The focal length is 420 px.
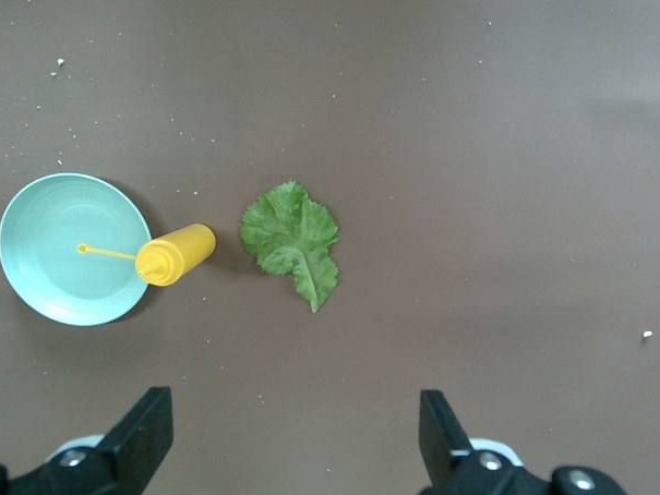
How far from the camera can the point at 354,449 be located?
61.0cm

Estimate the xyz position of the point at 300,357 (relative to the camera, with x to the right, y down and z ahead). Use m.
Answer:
(-0.041, 0.152, 0.586)

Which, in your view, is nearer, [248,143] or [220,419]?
[248,143]

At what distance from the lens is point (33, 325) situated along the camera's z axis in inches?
22.73

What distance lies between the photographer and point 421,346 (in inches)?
22.99

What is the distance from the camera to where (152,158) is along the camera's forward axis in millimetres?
539

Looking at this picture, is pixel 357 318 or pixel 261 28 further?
pixel 357 318

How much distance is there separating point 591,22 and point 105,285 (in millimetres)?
705

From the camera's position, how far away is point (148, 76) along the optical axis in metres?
0.522

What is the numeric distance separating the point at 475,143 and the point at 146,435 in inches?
20.17

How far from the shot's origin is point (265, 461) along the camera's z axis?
24.15 inches

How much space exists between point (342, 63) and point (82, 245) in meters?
0.410

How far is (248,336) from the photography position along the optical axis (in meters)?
0.581

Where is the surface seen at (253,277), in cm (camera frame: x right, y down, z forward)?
(-10.2, 4.0, 56.7)

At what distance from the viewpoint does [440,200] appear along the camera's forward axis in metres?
0.550

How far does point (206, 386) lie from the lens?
0.593 metres

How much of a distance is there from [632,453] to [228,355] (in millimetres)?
600

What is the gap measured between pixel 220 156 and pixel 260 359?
0.279 m

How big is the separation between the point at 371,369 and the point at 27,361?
1.583 ft

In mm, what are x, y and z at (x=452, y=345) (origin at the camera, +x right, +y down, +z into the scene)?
(169, 135, 584)
